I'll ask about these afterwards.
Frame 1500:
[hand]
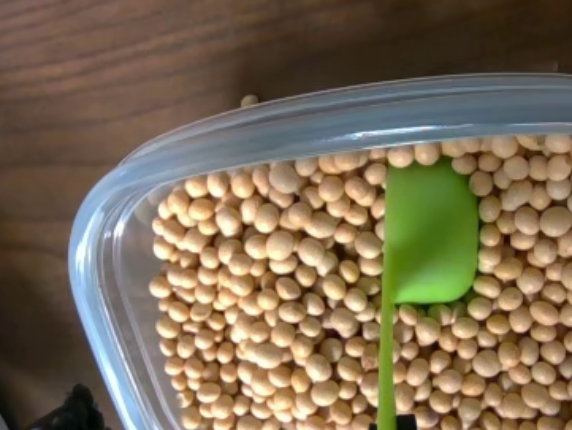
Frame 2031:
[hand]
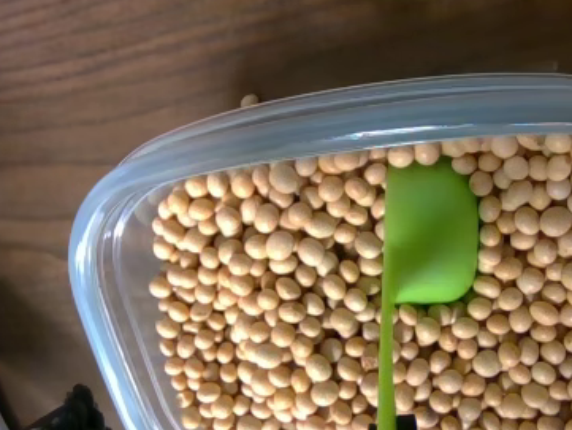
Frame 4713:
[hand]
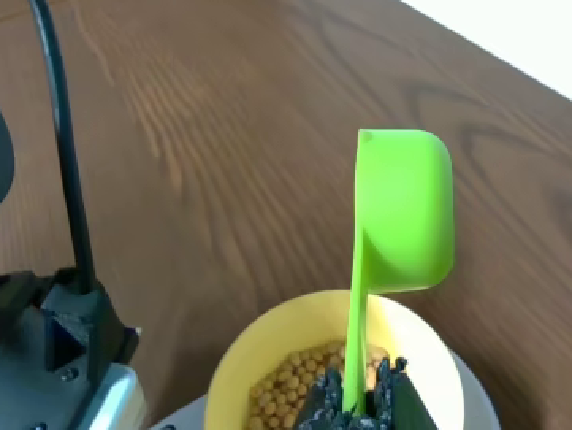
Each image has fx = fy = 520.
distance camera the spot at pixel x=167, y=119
About 55.1 cm
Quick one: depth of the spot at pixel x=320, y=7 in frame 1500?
About 17.0 cm
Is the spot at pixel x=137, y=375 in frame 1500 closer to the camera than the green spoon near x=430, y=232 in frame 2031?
Nope
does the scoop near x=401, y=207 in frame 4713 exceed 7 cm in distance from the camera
Yep
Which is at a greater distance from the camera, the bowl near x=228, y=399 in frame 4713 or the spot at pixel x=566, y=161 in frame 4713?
The spot at pixel x=566, y=161 in frame 4713
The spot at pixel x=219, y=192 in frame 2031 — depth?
About 14.3 cm
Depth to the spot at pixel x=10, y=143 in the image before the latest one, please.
About 23.5 cm
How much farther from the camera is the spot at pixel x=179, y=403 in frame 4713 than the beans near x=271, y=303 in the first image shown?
19.0 cm
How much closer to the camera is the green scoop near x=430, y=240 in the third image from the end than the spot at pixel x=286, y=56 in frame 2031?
5.2 cm
